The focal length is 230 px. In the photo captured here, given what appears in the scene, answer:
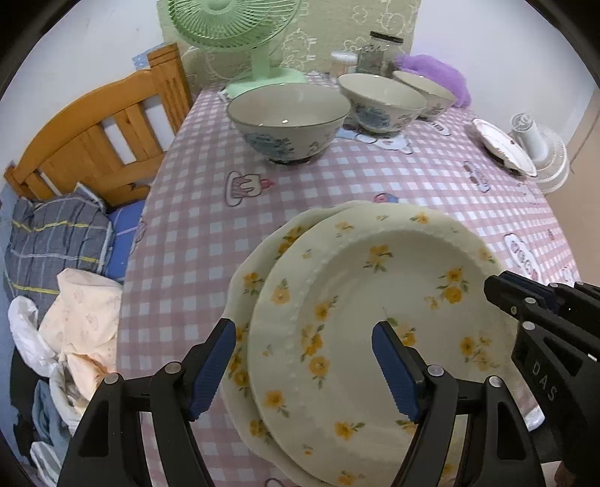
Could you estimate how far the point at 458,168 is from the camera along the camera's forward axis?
26.2 cm

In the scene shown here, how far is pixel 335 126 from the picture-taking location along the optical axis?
0.18 metres

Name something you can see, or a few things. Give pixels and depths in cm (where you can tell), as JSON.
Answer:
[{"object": "purple plush", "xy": [438, 75]}, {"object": "red-trimmed white plate", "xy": [503, 146]}, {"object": "glass jar", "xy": [379, 52]}, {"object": "green fan", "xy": [244, 33]}, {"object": "white mini fan", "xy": [540, 149]}, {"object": "pink checked tablecloth", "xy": [210, 209], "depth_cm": 21.4}]

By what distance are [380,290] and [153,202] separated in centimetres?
25.4

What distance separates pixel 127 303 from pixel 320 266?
0.589 ft

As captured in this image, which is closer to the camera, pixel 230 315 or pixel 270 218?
pixel 230 315

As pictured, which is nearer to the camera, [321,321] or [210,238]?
[321,321]

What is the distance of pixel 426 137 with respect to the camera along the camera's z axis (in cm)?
29.3

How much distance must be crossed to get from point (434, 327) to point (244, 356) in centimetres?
13.7

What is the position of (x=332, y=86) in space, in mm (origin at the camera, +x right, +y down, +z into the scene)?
(61, -360, 369)

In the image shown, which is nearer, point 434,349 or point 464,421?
point 464,421

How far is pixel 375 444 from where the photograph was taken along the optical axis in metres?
0.10

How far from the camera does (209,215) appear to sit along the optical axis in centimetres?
21.1

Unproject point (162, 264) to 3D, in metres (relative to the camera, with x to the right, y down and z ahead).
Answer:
(-0.130, 0.003, 0.186)

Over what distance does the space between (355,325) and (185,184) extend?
0.761 ft

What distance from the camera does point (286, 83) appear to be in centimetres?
21.8

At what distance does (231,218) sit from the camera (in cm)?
20.9

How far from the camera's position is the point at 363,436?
10.1 centimetres
